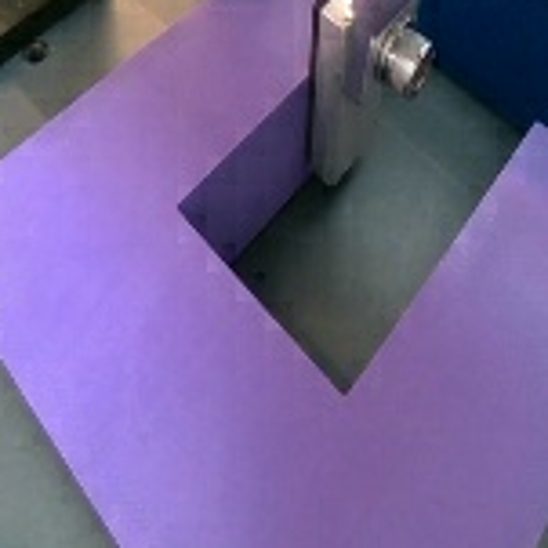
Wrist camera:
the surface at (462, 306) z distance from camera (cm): 10.9
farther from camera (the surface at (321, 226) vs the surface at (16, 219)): surface at (321, 226)
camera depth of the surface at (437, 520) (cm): 9.2
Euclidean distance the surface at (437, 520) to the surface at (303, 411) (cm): 2.5
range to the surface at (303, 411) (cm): 9.8
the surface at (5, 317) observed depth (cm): 10.3
